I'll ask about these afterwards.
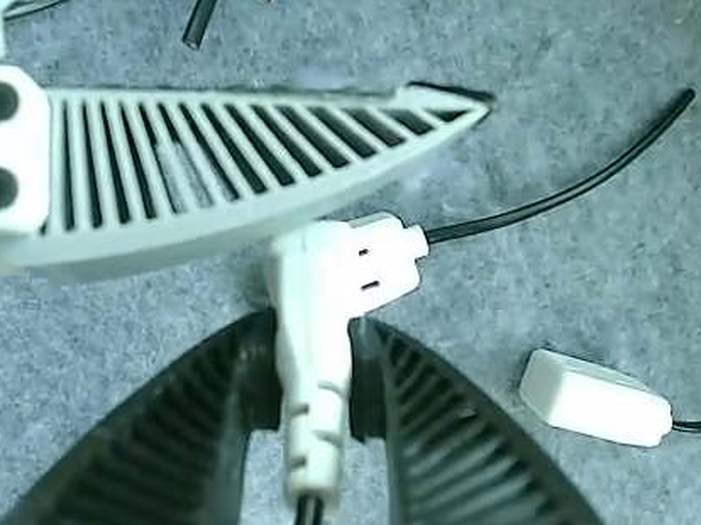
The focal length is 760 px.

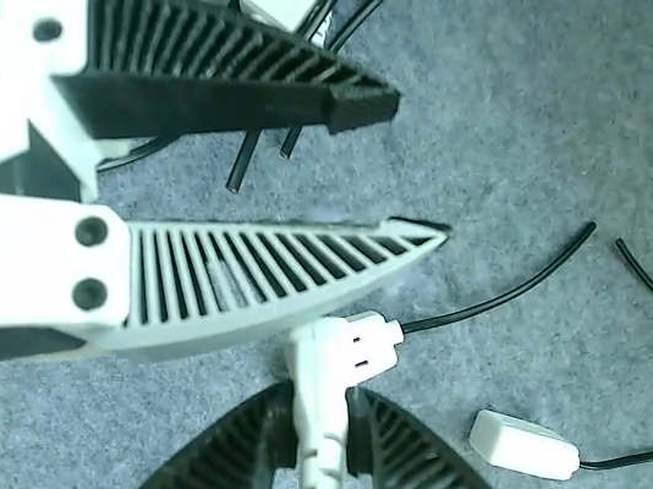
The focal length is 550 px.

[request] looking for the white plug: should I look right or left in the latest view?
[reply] right
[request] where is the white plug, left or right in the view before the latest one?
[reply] right
